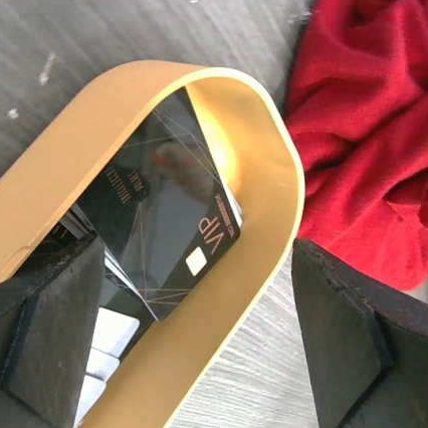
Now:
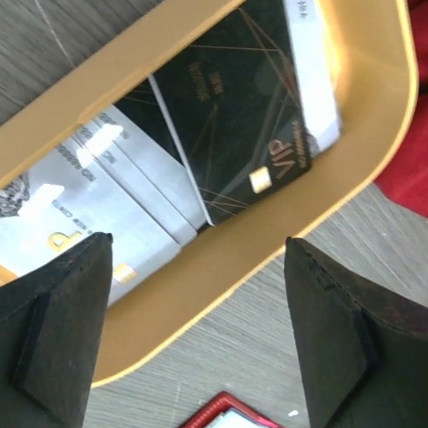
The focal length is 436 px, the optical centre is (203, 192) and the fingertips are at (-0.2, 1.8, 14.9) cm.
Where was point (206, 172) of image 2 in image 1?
[142, 272]
